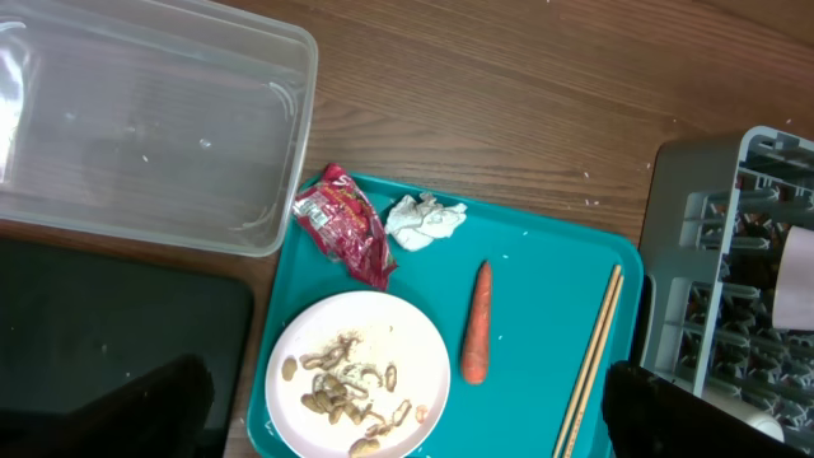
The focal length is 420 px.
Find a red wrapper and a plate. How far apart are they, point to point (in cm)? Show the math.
Red wrapper: pixel (335, 214), depth ≈ 40.7 cm
Plate: pixel (369, 316), depth ≈ 42.8 cm
Offset in the image plane ≈ 10.9 cm
Depth offset = 42.8 − 40.7 = 2.1 cm
Straight-line distance = √(offset in the image plane² + depth offset²) = √(10.9² + 2.1²) = 11.1 cm
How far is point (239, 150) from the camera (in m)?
0.410
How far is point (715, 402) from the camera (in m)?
0.430
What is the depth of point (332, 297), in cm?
41.0
